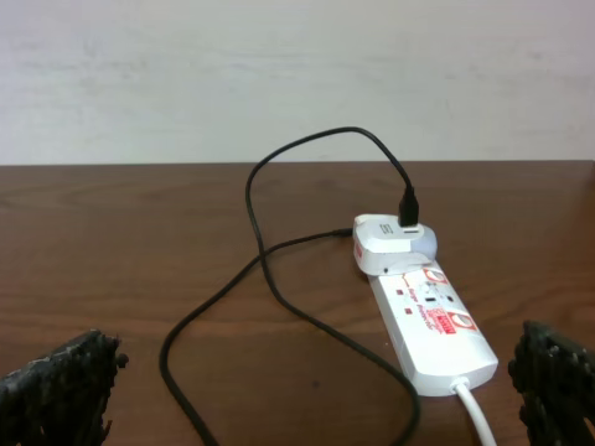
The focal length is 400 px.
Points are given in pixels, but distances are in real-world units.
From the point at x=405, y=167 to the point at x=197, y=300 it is 0.401 m.
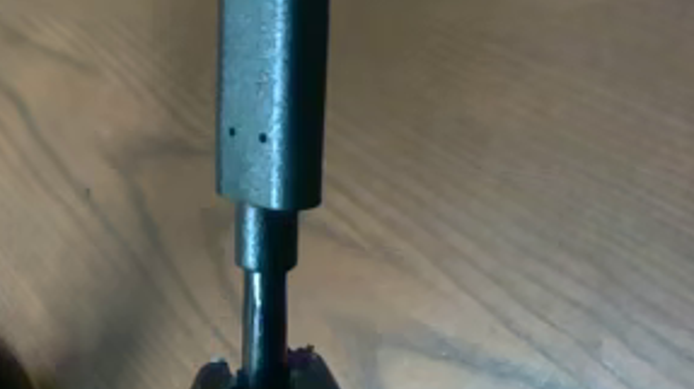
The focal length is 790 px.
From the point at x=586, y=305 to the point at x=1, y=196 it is 0.412 m.
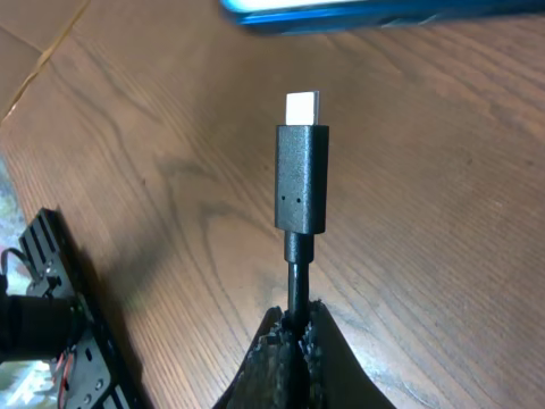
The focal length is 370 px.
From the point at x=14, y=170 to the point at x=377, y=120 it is 0.635 m.
